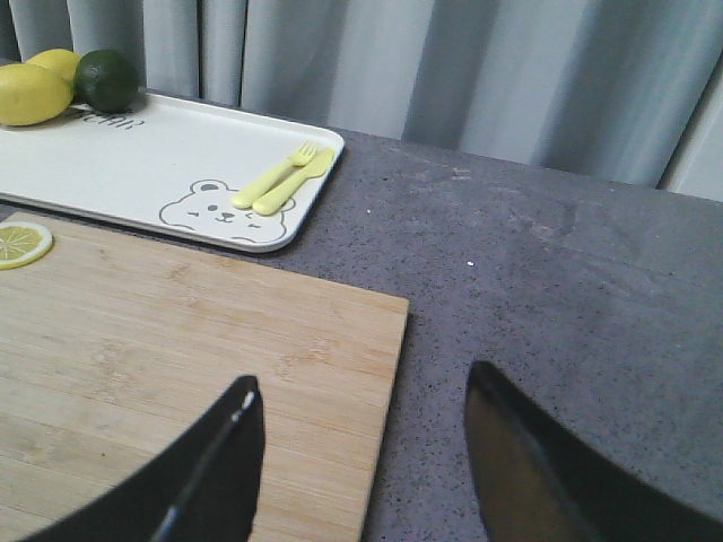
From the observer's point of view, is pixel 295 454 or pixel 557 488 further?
pixel 295 454

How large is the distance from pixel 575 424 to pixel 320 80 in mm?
554

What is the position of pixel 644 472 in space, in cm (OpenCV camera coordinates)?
(17.3, 13.0, 34.0)

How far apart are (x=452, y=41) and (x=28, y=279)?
20.46 inches

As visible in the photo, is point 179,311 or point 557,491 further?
point 179,311

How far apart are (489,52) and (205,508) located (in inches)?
27.45

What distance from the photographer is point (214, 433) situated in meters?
0.088

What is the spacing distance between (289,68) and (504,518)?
0.709 m

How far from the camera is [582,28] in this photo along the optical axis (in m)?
0.624

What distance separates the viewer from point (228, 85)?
2.394 ft

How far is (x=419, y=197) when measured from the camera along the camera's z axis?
59.4 centimetres

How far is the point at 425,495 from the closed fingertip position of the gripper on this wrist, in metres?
0.218

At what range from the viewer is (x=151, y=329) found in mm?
364

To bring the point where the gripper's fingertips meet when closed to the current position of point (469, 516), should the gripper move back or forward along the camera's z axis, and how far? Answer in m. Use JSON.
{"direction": "forward", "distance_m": 0.185}

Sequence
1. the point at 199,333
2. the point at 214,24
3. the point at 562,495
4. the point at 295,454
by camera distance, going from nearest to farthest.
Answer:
the point at 562,495, the point at 295,454, the point at 199,333, the point at 214,24

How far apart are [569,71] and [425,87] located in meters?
0.169

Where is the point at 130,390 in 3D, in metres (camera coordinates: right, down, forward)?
(-0.131, 0.076, 0.323)

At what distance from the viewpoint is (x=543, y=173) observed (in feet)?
2.237

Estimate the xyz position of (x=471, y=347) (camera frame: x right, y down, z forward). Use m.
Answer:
(0.084, 0.066, 0.411)

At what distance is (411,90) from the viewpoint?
2.275ft

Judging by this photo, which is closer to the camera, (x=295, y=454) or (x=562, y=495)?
(x=562, y=495)

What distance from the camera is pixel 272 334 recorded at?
0.372 meters

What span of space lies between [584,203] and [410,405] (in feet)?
1.248

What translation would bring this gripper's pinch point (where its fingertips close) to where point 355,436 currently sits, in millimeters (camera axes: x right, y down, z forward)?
(-5, 69, 198)

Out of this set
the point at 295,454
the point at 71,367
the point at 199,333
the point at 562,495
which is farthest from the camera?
the point at 199,333

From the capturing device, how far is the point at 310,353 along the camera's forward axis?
0.361m

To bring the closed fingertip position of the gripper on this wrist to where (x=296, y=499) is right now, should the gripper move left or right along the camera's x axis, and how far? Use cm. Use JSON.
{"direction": "left", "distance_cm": 3.4}
